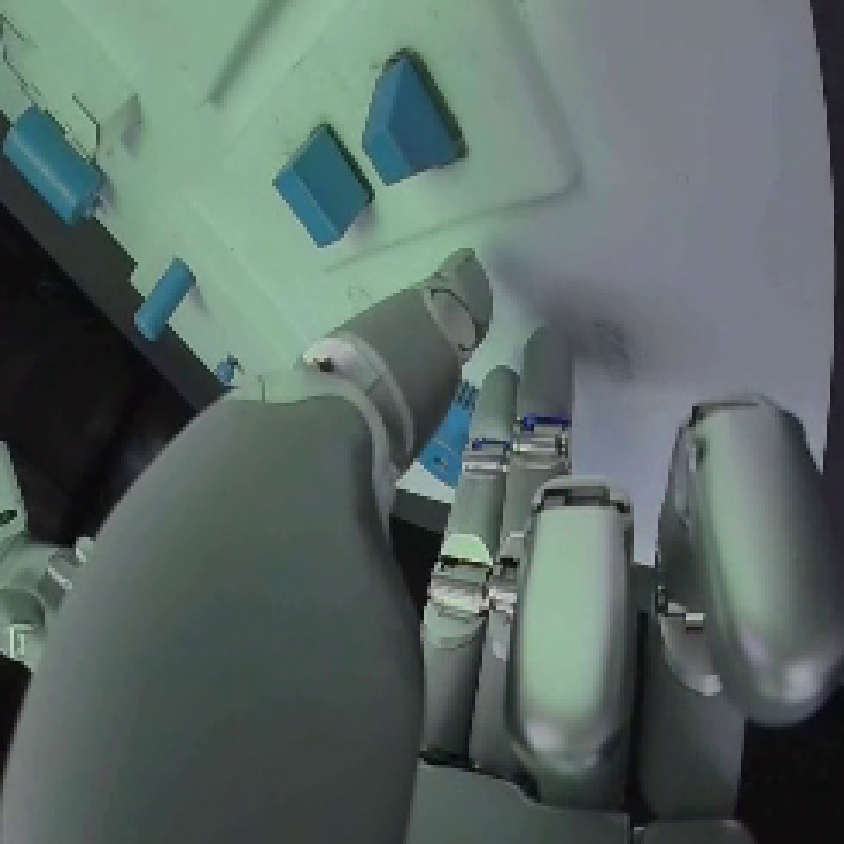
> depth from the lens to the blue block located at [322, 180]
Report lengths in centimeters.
11.6 centimeters
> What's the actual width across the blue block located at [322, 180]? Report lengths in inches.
0.8 inches
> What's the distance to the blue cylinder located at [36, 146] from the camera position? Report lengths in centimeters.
20.0 centimeters
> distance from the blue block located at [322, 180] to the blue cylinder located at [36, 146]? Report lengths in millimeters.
223 millimeters
